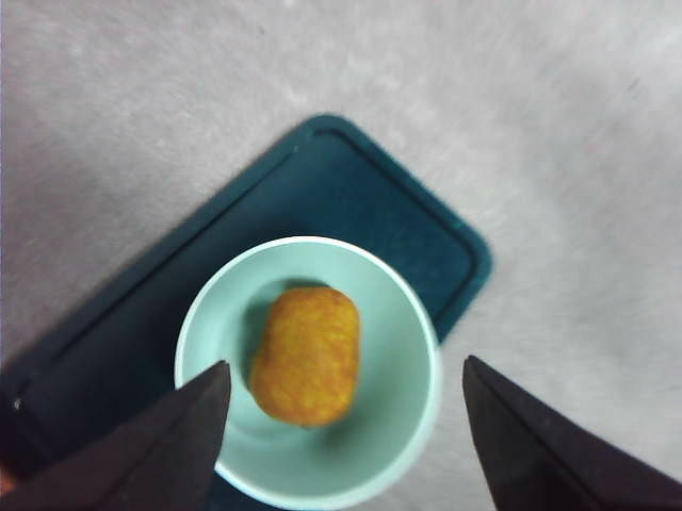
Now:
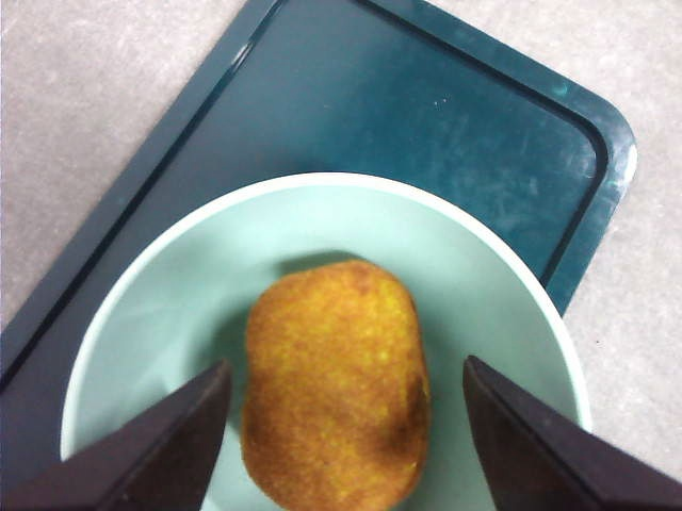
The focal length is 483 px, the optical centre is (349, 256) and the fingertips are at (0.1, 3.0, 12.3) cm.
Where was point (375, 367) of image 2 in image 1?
[336, 341]
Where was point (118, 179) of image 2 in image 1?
[194, 214]
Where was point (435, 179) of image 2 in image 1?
[381, 256]
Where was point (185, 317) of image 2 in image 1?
[233, 303]
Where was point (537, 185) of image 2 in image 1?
[436, 273]
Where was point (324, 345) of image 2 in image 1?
[313, 325]
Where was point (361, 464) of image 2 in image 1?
[321, 389]
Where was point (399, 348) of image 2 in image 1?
[350, 335]
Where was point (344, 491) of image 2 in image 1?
[309, 402]
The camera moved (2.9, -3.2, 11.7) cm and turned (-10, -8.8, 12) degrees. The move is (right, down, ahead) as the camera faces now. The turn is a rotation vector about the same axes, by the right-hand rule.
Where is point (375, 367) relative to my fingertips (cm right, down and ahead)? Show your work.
Match in image 1: (336, 341)
Lens distortion: small
Without the rotation = (336, 341) rotated by (10, 8.8, -12) degrees = (419, 250)
Disparity in y = 250 - 367 = -117 px
Pixels from centre = 250 - 256 = -6 px
Depth = (focal length * move down - pixels from centre * move ahead) / disparity = (483 * (-3.2) - (-6) * 11.7) / (-117) = (-1545.6 - (-70.2)) / (-117) = -1475.4 / (-117) = 12.6 cm
Right of the camera = (x - centre x) * depth / focal length = (375 - 349) * 12.6 / 483 = 0.7 cm
Down from the camera = (y - centre y) * depth / focal length = (367 - 256) * 12.6 / 483 = 2.9 cm
Offset = (right, down, depth) - fingertips = (0.7, 2.9, 12.6) - (0.1, 3.0, 12.3) = (0.6, -0.1, 0.3) cm
If I closed now, would that point be between the fingertips? yes
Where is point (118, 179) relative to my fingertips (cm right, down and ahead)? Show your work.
Match in image 1: (194, 214)
Lens distortion: small
Without the rotation = (194, 214) rotated by (10, 8.8, -12) degrees = (256, 156)
Disparity in x = 256 - 118 = 138 px
Pixels from centre = 256 - 349 = -93 px
Depth = (focal length * move right - pixels from centre * move ahead) / disparity = (483 * 2.9 - (-93) * 11.7) / 138 = (1400.7 - (-1088.1)) / 138 = 2488.8 / 138 = 18.0 cm
Right of the camera = (x - centre x) * depth / focal length = (118 - 349) * 18.0 / 483 = -8.6 cm
Down from the camera = (y - centre y) * depth / focal length = (179 - 256) * 18.0 / 483 = -2.9 cm
Offset = (right, down, depth) - fingertips = (-8.6, -2.9, 18.0) - (0.1, 3.0, 12.3) = (-8.7, -5.9, 5.7) cm
If I closed now, would that point be between the fingertips? no
